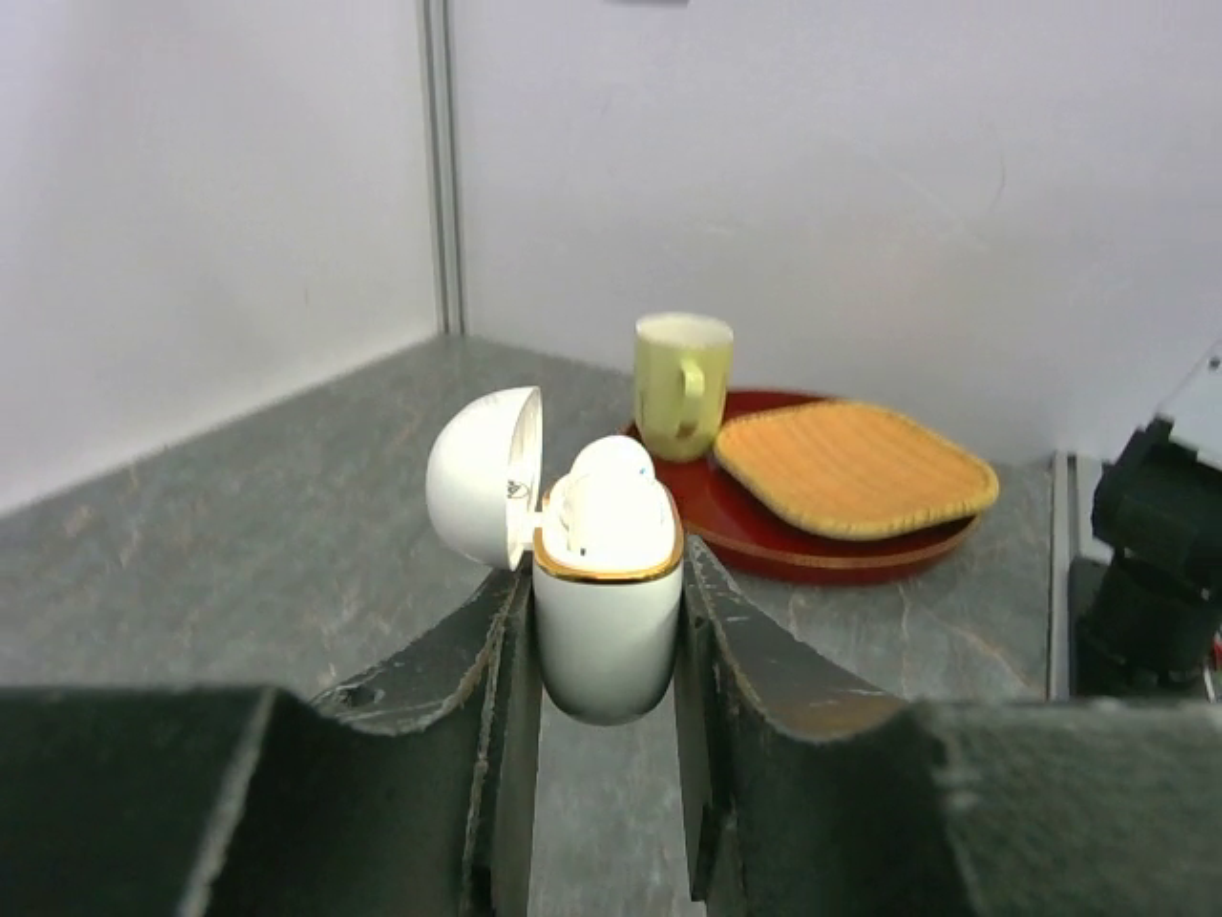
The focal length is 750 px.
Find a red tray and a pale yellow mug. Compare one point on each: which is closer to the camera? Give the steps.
Red tray: at (841, 545), depth ~ 54.5 cm
Pale yellow mug: at (682, 383), depth ~ 60.6 cm
Compare the depths: 54.5 < 60.6
Answer: red tray
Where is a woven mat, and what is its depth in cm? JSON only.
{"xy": [850, 465], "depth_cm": 65.2}
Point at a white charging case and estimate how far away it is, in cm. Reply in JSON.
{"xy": [608, 616], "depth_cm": 10.4}
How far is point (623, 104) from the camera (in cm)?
78.5
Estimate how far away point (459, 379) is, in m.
0.825
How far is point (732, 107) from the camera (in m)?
0.735
